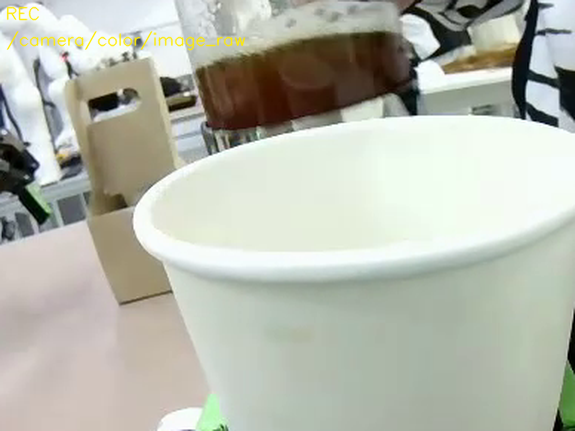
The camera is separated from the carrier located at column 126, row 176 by 576 mm.
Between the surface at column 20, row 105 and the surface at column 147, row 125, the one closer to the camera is the surface at column 147, row 125.
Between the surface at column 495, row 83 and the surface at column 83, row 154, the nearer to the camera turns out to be the surface at column 83, row 154.
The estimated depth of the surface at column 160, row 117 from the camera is 565 mm.
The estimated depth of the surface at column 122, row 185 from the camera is 579 mm.
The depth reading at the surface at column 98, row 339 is 463 mm.
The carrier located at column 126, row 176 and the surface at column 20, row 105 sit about 1665 mm from each other.
